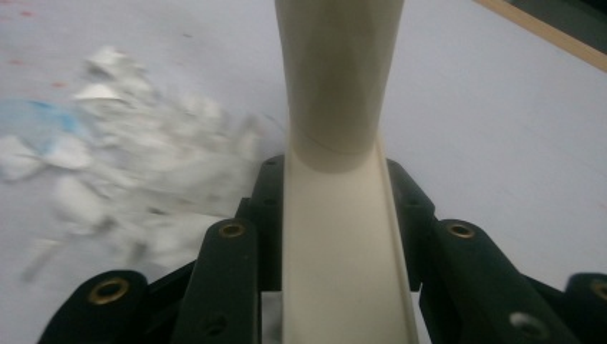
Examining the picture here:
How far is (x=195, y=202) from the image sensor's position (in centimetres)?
15.0

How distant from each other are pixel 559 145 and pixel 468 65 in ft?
0.306

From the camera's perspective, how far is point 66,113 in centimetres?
16.4

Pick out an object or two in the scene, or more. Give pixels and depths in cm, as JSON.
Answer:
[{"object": "cream handle", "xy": [337, 215], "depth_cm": 8.0}]

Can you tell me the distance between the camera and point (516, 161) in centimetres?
21.2

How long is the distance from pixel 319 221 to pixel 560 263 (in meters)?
0.175

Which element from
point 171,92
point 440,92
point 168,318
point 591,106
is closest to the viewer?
point 168,318

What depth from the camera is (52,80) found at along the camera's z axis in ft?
0.567

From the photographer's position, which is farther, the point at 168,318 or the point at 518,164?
the point at 518,164

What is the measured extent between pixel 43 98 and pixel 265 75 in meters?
0.125

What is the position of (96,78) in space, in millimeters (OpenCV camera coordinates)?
(-120, -54, 180)

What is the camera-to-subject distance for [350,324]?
6.4cm

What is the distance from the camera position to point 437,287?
0.221 feet

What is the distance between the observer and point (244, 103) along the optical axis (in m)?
0.191

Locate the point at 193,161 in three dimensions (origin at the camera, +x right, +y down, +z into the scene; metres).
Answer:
(-0.057, -0.005, 0.162)

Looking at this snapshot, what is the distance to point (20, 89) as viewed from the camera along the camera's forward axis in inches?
6.54

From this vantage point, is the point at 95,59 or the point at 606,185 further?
the point at 606,185
